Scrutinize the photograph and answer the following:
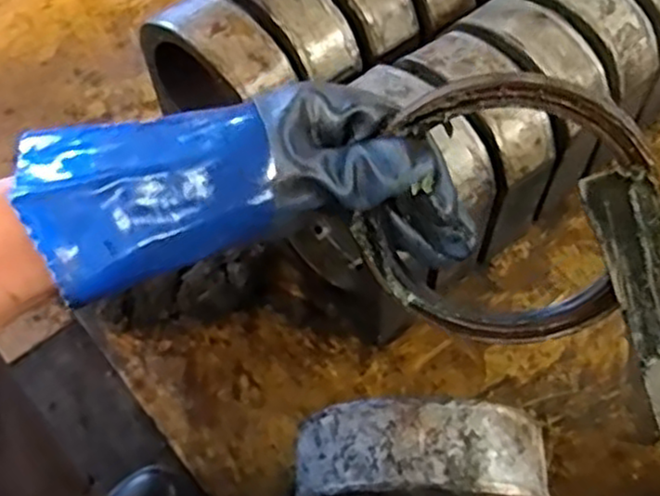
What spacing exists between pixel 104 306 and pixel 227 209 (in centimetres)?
63.0

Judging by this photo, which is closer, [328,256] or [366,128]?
[366,128]

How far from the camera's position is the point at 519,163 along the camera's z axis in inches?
32.46

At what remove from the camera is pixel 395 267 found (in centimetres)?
41.4

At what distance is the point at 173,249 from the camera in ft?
1.143

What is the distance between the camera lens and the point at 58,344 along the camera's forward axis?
934 mm

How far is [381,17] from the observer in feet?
3.090

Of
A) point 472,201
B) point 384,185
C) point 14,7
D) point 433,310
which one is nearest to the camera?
point 384,185

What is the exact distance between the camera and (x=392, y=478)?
573 millimetres

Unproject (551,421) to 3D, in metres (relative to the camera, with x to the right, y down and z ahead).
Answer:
(0.266, 0.208, 0.850)

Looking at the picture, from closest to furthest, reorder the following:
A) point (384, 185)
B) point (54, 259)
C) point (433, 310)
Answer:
point (54, 259) < point (384, 185) < point (433, 310)

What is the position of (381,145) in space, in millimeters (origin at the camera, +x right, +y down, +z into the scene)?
(26, -51, 360)

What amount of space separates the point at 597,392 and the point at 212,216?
68.3cm

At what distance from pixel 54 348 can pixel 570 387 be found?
65.2 cm

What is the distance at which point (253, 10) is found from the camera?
913 millimetres

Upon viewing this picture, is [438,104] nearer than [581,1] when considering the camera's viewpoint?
Yes

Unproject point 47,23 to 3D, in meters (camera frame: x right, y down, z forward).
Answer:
(-0.496, -0.395, 1.296)

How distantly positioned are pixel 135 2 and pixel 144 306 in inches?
25.74

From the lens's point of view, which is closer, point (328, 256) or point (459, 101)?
point (459, 101)

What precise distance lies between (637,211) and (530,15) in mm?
615

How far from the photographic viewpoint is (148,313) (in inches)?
35.84

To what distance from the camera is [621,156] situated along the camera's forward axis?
34.7 cm

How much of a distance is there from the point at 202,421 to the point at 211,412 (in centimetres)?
1.4
